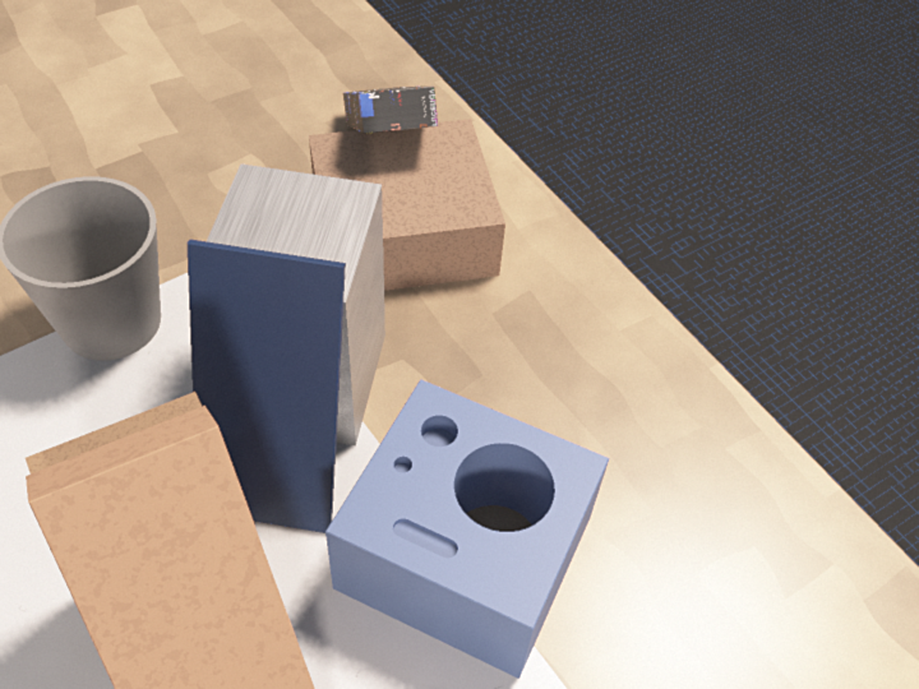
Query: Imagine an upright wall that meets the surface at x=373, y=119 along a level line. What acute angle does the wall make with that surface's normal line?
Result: ~52°
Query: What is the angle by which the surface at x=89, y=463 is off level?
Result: ~35°
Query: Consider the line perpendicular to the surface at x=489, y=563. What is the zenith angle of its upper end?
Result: ~0°
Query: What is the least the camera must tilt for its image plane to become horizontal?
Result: ~38°
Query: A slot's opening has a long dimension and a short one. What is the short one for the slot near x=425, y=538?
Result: ~1 centimeter
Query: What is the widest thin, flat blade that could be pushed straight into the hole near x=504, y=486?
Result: ~5 centimeters
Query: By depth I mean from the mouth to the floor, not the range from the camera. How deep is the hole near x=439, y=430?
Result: ~1 centimeter
